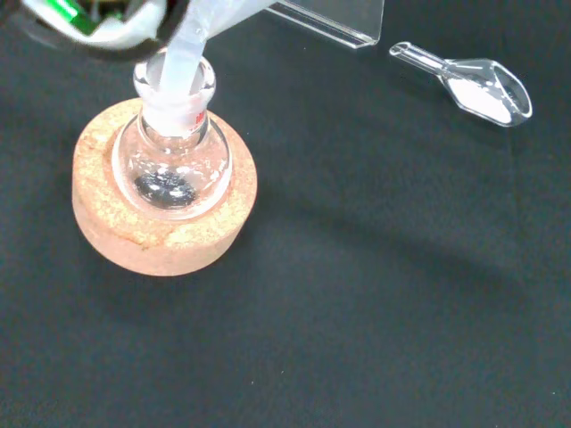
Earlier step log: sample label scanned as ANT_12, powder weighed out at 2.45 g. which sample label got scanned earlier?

The scanned sample label was ANT_12.

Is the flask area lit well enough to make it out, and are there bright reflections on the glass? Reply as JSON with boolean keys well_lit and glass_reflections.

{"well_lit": true, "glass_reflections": true}

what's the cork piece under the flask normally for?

It keeps a round-bottomed flask steady and upright on a flat surface.

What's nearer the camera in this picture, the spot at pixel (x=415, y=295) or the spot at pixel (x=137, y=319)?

The spot at pixel (x=137, y=319).

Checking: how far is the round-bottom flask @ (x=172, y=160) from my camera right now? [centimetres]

About 22.0cm.

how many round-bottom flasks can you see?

Just one

